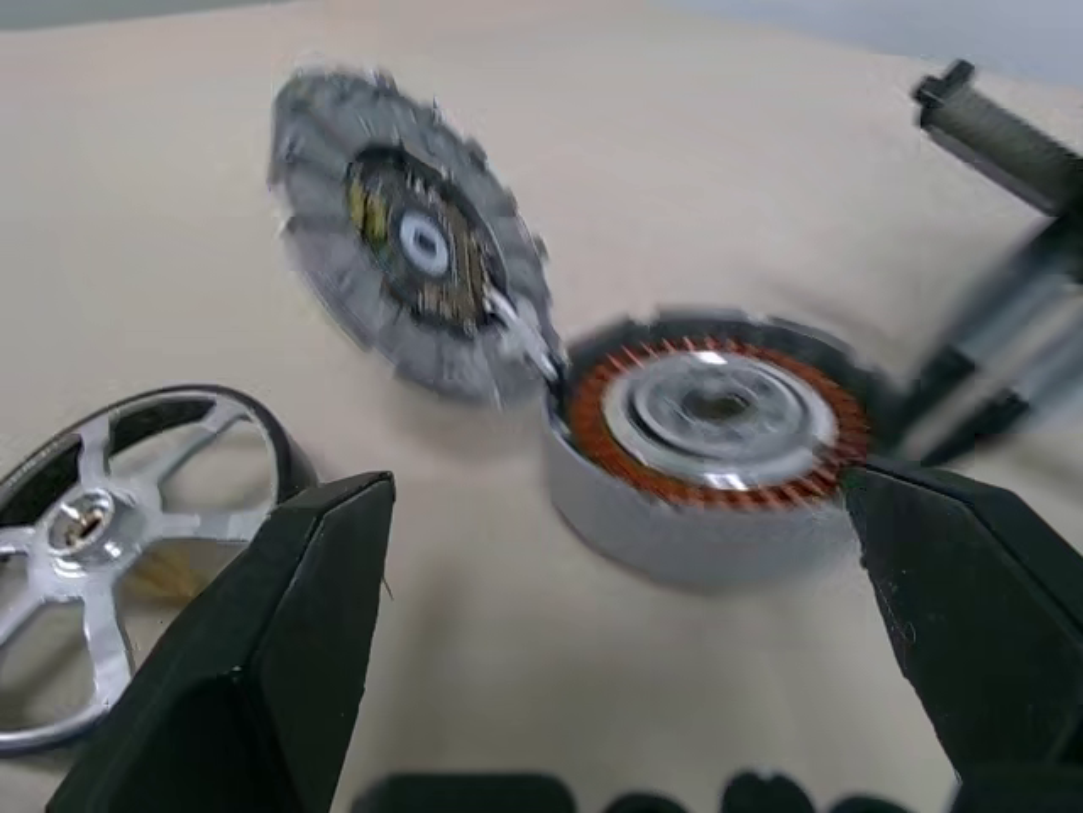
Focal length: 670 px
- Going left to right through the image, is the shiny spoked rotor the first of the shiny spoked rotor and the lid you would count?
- Yes.
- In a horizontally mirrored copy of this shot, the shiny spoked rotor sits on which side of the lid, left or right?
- Right.
